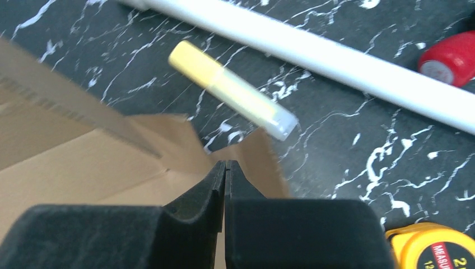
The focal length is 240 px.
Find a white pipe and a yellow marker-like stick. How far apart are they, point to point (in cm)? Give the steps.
White pipe: pixel (313, 50), depth ≈ 18.3 cm
Yellow marker-like stick: pixel (232, 90), depth ≈ 19.6 cm
Difference in the image plane ≈ 6.8 cm
Depth difference = 19.6 - 18.3 = 1.3 cm
Straight-line distance = √(difference in the image plane² + depth difference²) = √(6.8² + 1.3²) = 6.9 cm
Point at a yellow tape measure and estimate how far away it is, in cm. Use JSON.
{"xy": [431, 246], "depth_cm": 16.5}
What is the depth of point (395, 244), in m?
0.17
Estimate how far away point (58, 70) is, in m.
0.23
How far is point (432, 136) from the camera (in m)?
0.19
